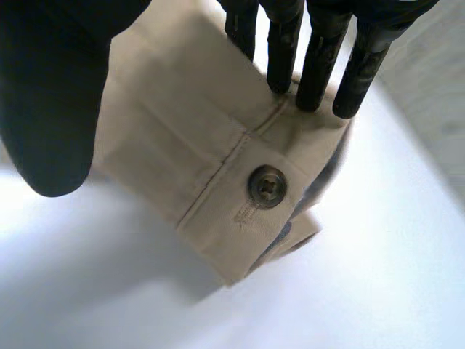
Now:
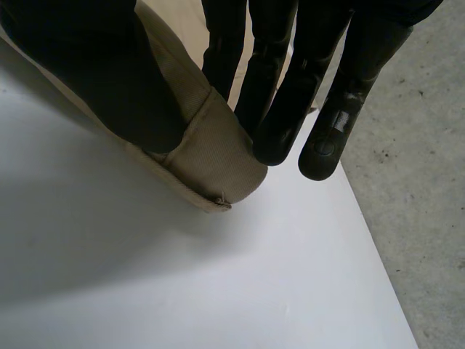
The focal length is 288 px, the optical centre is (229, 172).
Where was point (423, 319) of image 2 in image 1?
out of view
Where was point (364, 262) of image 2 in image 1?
[454, 220]
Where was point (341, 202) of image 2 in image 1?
[426, 177]
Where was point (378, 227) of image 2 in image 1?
[462, 185]
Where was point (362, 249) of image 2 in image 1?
[451, 210]
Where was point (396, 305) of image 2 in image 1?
out of view
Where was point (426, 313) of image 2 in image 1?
out of view
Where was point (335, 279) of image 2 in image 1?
[437, 249]
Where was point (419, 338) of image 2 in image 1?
out of view
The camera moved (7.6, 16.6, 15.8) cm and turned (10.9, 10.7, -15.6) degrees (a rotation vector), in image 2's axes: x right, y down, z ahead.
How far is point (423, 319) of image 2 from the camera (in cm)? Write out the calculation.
Same point in image 1: out of view, so can't triangulate
Depth: about 44.0 cm
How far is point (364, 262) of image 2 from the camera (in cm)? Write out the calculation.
Same point in image 1: (454, 220)
Lens distortion: small
Corrected for the turn = (454, 220) rotated by (-10.9, -10.7, 15.6) degrees = (363, 320)
Disparity in y = 320 - 262 = 58 px
Pixels from centre = 320 - 172 = 148 px
Depth = (focal length * move down - pixels from centre * move ahead) / disparity = (288 * 16.6 - 148 * 15.8) / 58 = (4780.8 - 2338.4) / 58 = 2442.4 / 58 = 42.1 cm
